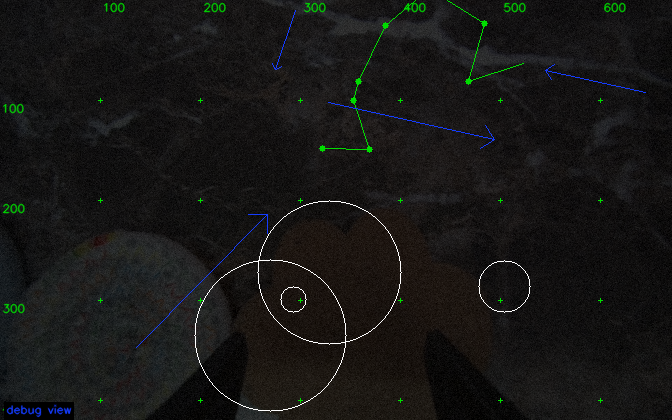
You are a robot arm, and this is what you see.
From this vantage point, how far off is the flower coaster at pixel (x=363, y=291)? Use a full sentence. Judging by eye, the flower coaster at pixel (x=363, y=291) is 10.7 centimeters from the camera.
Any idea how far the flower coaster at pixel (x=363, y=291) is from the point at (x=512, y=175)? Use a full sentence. The flower coaster at pixel (x=363, y=291) and the point at (x=512, y=175) sit about 9.0 centimeters from each other.
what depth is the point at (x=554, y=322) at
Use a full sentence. Judging by eye, the point at (x=554, y=322) is 11.0 centimeters from the camera.
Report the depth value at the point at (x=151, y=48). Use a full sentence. The point at (x=151, y=48) appears at a camera distance of 12.5 centimeters.
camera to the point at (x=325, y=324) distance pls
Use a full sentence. The distance from the camera to the point at (x=325, y=324) comes out to 10.7 centimeters.
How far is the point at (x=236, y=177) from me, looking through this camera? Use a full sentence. The image puts the point at (x=236, y=177) at a depth of 11.9 centimeters.
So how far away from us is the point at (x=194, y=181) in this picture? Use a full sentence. From the lens, the point at (x=194, y=181) is about 12.0 centimeters away.
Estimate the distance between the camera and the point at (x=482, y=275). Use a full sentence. The camera is separated from the point at (x=482, y=275) by 11.3 centimeters.
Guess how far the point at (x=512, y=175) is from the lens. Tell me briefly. The depth at the point at (x=512, y=175) is 11.5 centimeters.
